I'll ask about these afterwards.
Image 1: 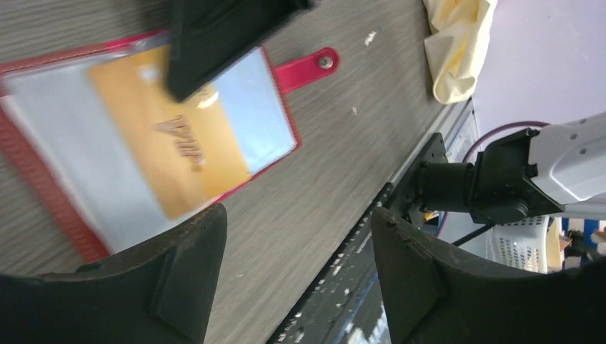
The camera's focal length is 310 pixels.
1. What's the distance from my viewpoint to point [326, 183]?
In this image, the depth of point [326, 183] is roughly 28.0 centimetres.
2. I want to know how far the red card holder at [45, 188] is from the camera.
The red card holder at [45, 188] lies at roughly 13.1 centimetres from the camera.
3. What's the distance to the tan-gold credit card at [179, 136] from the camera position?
The camera's distance to the tan-gold credit card at [179, 136] comes out to 16.9 centimetres.
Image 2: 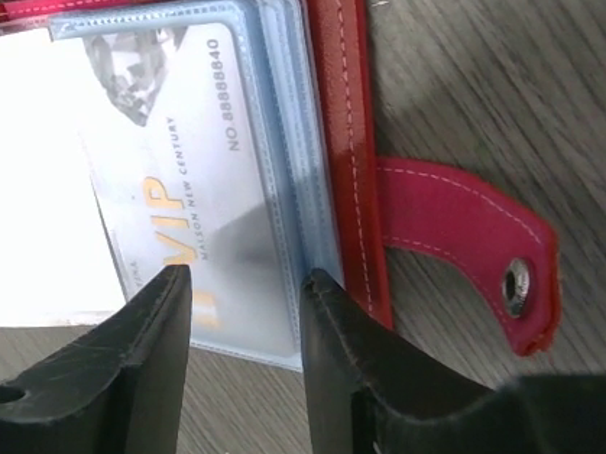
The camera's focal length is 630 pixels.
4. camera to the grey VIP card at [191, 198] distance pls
The range from the camera to the grey VIP card at [191, 198] is 14.7 centimetres.
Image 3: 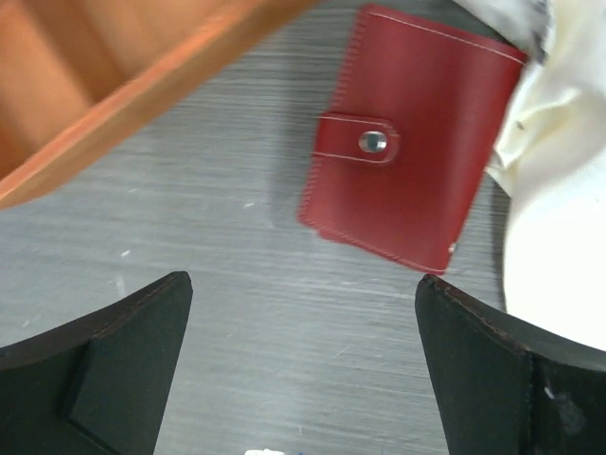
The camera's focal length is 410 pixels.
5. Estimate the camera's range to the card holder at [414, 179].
The card holder at [414, 179] sits 18.8 centimetres from the camera.
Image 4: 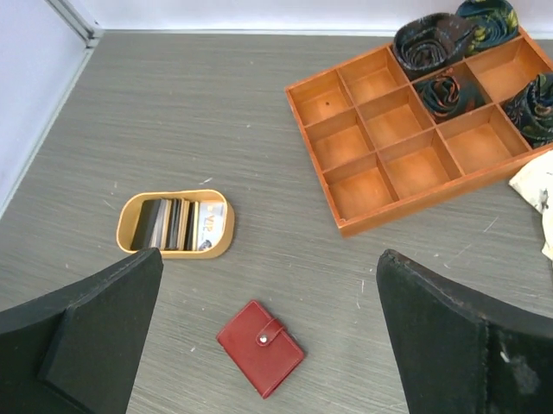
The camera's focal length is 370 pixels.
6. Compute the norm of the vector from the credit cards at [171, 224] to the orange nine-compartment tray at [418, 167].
The straight-line distance between the credit cards at [171, 224] and the orange nine-compartment tray at [418, 167] is 38.3 centimetres.
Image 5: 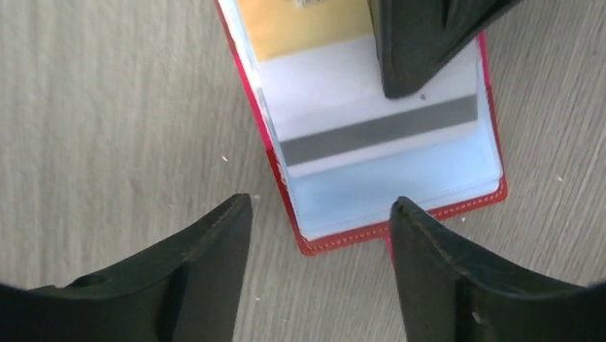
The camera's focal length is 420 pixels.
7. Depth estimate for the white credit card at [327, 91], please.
The camera's distance to the white credit card at [327, 91] comes out to 17.0 centimetres.
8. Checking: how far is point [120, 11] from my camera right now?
Seen from the camera, point [120, 11] lies at a depth of 16.8 centimetres.
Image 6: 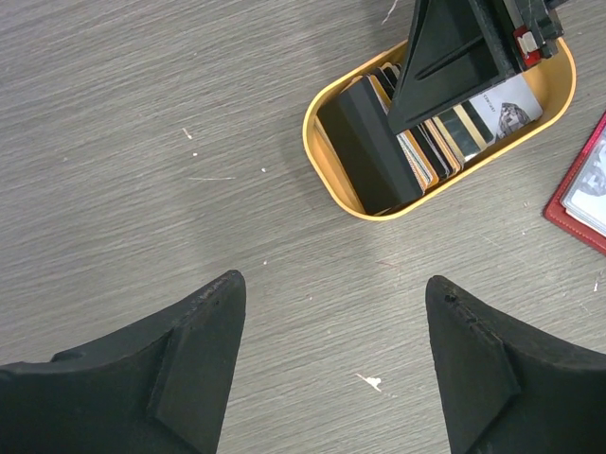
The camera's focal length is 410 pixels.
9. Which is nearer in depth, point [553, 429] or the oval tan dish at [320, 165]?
Of the two, point [553, 429] and the oval tan dish at [320, 165], the one nearest the camera is point [553, 429].
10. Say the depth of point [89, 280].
Point [89, 280] lies at roughly 34.4 centimetres from the camera.
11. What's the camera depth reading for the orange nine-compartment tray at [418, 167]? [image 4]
The orange nine-compartment tray at [418, 167] lies at roughly 53.6 centimetres from the camera.
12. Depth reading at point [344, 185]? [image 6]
From where the picture was taken, point [344, 185] is about 29.4 centimetres away.
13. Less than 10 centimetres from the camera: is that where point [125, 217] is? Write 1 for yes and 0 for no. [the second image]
0
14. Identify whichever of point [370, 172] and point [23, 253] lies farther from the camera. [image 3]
Comparing point [370, 172] with point [23, 253], the object at greater depth is point [23, 253].
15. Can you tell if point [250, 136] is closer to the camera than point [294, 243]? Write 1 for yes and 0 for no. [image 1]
1
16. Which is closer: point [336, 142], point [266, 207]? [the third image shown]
Between point [336, 142] and point [266, 207], the one that comes first in depth is point [336, 142].
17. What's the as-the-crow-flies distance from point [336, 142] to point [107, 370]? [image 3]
The segment joining point [336, 142] and point [107, 370] has a length of 13.6 centimetres.
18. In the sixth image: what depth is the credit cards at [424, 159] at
From the lens, the credit cards at [424, 159] are about 26.3 centimetres away.
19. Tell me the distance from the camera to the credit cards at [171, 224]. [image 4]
From the lens, the credit cards at [171, 224] are about 59.0 centimetres away.
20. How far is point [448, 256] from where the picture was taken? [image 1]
The range from the camera to point [448, 256] is 8.1 centimetres.
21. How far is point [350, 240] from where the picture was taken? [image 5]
Seen from the camera, point [350, 240] lies at a depth of 20.4 centimetres.
